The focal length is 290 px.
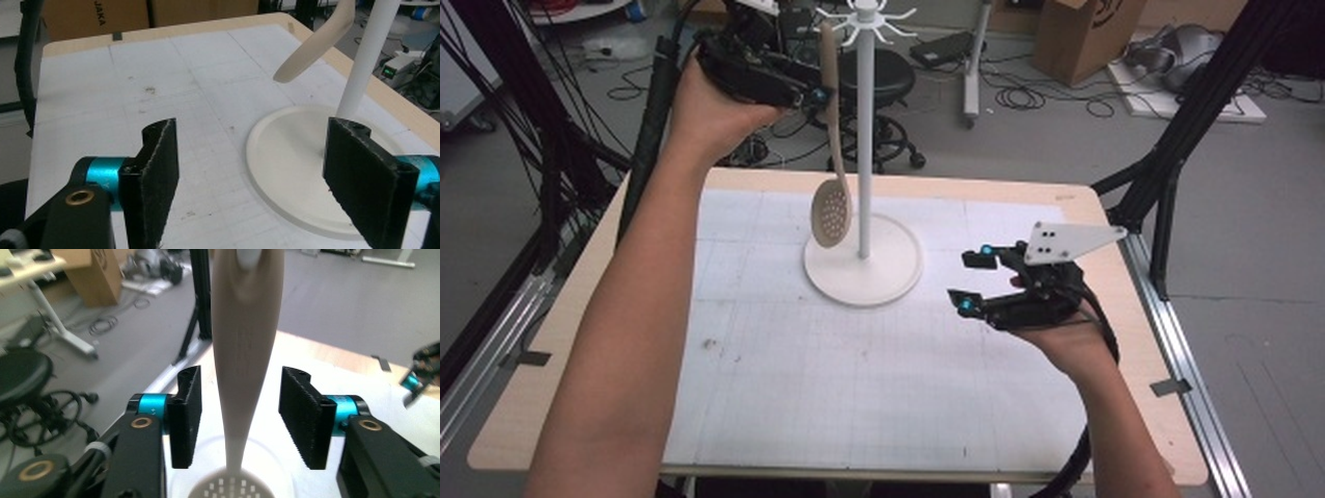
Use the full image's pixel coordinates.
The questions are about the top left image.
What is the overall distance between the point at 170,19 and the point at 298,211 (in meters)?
1.92

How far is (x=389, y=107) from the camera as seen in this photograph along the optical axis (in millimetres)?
479

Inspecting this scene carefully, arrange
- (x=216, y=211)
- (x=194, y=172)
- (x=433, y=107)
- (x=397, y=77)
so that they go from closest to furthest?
(x=216, y=211)
(x=194, y=172)
(x=433, y=107)
(x=397, y=77)

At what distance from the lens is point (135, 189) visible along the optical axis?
0.230ft

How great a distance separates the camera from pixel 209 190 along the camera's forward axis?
1.093 feet

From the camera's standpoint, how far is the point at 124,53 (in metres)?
0.57

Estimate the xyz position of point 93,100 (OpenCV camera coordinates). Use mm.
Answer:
(-197, -38, 456)

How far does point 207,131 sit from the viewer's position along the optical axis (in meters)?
0.41

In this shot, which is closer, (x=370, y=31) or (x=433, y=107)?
(x=370, y=31)

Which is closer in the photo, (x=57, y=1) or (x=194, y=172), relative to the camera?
(x=194, y=172)

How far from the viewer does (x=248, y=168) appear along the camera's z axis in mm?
353

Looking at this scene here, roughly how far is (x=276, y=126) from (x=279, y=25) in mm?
424

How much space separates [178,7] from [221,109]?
1.72 metres

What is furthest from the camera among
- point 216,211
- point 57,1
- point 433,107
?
point 57,1

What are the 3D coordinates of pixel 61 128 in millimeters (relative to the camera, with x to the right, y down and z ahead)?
(-221, 6, 407)

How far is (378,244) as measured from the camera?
0.06 meters

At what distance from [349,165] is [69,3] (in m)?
2.11

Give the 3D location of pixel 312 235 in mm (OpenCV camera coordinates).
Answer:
(95, 112, 295)

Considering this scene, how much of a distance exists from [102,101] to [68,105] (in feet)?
0.17

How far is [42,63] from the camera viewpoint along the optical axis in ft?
1.76

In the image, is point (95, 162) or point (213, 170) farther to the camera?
point (213, 170)

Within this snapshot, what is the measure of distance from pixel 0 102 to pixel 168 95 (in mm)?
1522

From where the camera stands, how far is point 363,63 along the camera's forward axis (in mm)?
265
